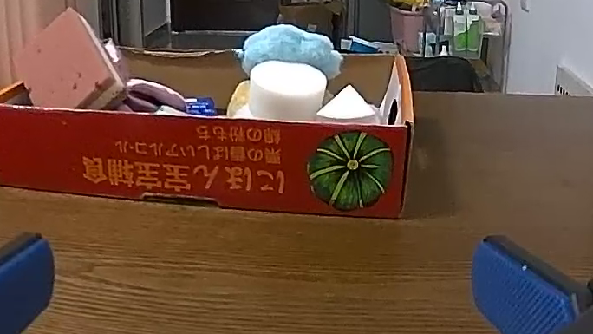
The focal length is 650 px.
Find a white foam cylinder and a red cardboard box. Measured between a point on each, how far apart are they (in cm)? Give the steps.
White foam cylinder: at (285, 90), depth ≈ 49.6 cm
Red cardboard box: at (242, 165), depth ≈ 45.2 cm
Difference in the image plane ≈ 6.1 cm
Depth difference = 49.6 − 45.2 = 4.4 cm
Total distance = √(difference in the image plane² + depth difference²) = √(6.1² + 4.4²) = 7.5 cm
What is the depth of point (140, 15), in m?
4.282
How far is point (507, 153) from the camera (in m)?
0.570
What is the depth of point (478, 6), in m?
2.109
